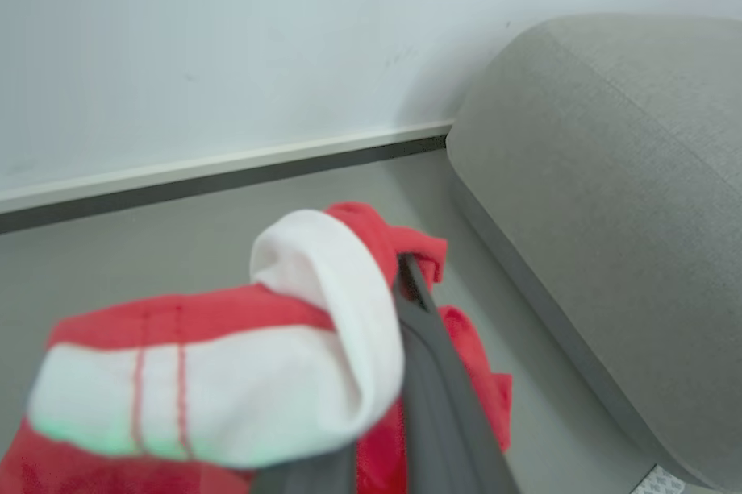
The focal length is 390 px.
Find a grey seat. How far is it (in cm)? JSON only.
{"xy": [668, 140], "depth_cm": 37.5}
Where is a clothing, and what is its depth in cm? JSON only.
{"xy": [237, 378], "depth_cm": 6.0}
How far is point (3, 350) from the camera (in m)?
0.41
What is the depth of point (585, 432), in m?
0.50
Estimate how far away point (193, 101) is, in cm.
48.3
